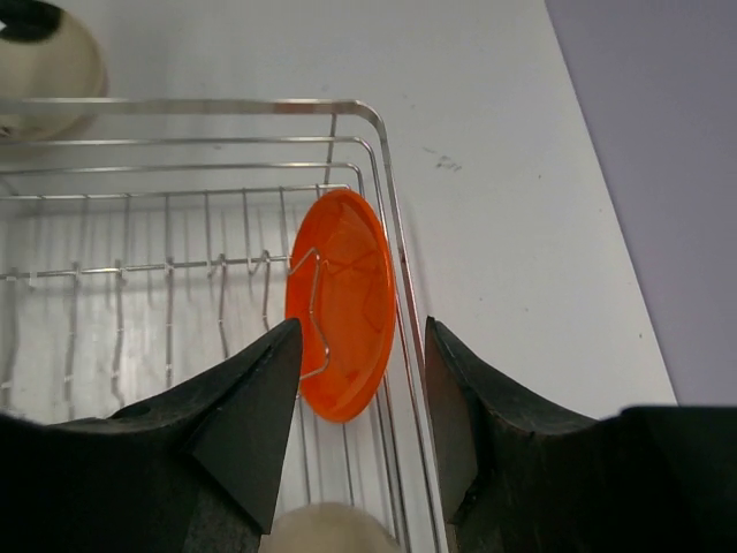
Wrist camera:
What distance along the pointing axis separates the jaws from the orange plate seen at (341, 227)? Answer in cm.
12.5 centimetres forward.
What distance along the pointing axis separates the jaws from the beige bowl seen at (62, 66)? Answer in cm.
31.5 centimetres forward.
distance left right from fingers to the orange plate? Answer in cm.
That's 1.9 centimetres left.
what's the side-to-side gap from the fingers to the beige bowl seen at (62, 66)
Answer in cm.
It's 27.8 centimetres left.
